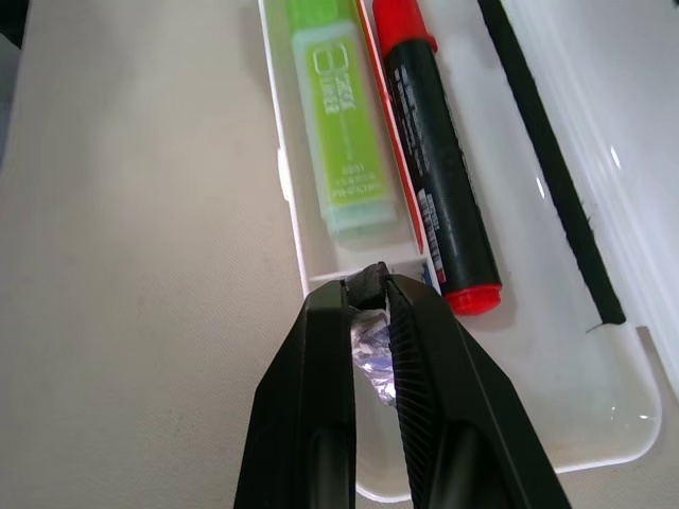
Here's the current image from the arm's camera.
Prompt: Which would the camera see as farther away: the surface at (534,170) or the surface at (161,110)?
Response: surface at (161,110)

Prompt: What's the straight distance from the surface at (390,132) over to the surface at (318,266), in cm? Roughly is fine. Leave out the unit.
Response: 5

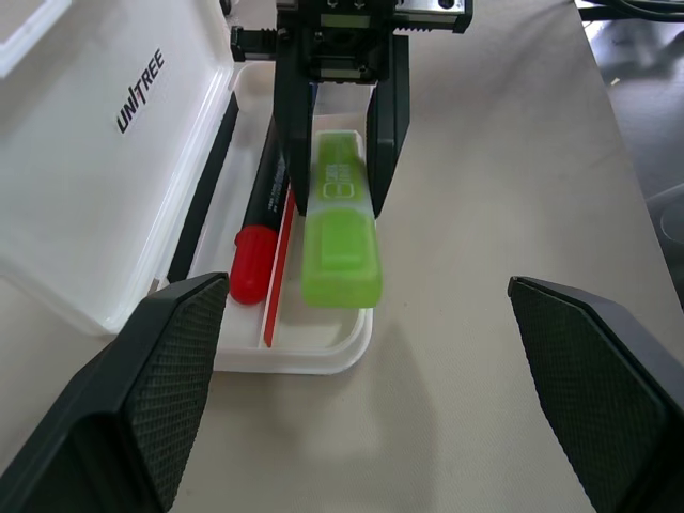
Prompt: Which would the camera see as farther away: the surface at (321,368) or the surface at (546,61)?
Response: surface at (546,61)

Prompt: What's the straight distance from the surface at (360,280) over to the surface at (321,368), in cm? Roughly is fine. Leave out the unit.
Response: 4

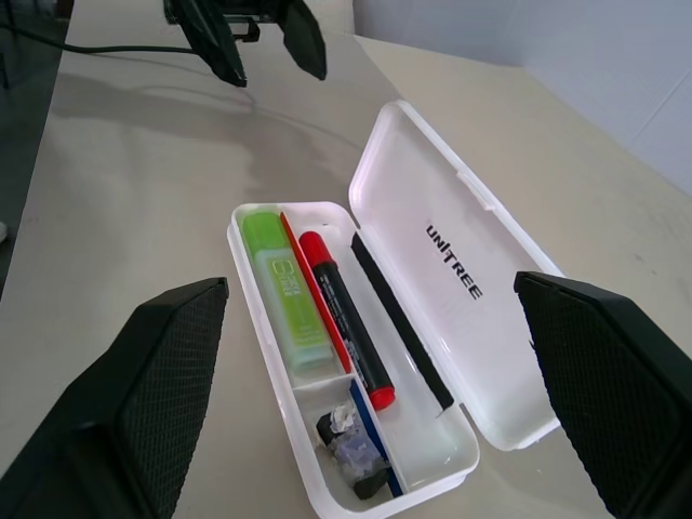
Prompt: Which would the camera see as farther away: the surface at (180,193) or the surface at (313,319)?
Response: surface at (180,193)

Prompt: What's the straight distance from the surface at (665,220) over to the surface at (159,425), in cm? Roughly is fine. Leave out the unit.
Response: 63

